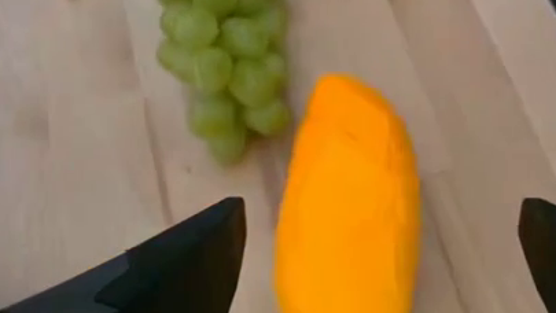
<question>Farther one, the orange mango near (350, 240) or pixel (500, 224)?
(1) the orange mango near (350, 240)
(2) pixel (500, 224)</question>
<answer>(2) pixel (500, 224)</answer>
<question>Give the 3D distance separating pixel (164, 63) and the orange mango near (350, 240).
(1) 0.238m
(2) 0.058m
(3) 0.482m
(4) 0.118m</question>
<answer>(4) 0.118m</answer>
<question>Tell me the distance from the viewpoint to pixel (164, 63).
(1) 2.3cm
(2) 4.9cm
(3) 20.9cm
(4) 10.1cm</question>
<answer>(3) 20.9cm</answer>
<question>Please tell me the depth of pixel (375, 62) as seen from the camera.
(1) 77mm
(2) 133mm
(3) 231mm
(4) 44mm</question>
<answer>(3) 231mm</answer>
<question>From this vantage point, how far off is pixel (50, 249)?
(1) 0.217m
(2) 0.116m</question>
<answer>(1) 0.217m</answer>
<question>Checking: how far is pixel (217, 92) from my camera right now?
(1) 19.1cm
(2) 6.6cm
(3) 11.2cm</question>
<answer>(1) 19.1cm</answer>
